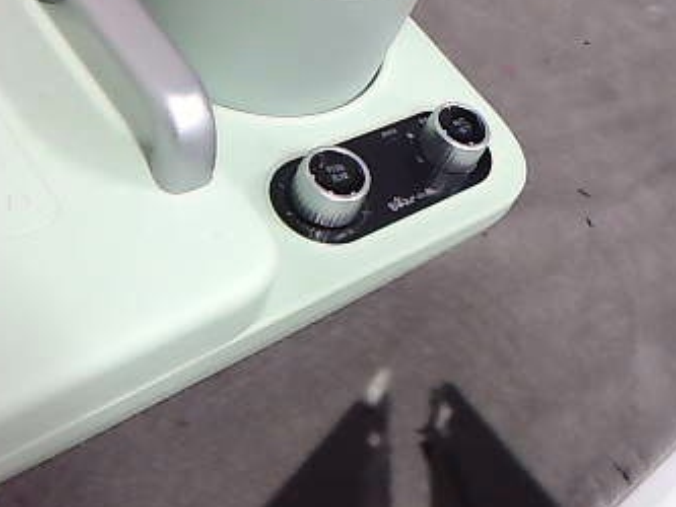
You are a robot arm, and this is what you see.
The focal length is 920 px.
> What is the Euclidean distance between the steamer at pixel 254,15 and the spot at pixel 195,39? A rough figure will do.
0.03 metres
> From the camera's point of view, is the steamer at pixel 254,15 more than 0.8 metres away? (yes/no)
No
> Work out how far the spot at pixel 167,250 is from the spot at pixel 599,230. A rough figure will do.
0.31 metres
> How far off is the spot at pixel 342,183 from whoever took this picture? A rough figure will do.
0.41 metres
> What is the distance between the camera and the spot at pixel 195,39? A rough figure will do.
0.41 metres
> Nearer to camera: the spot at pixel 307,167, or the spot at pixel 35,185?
The spot at pixel 35,185
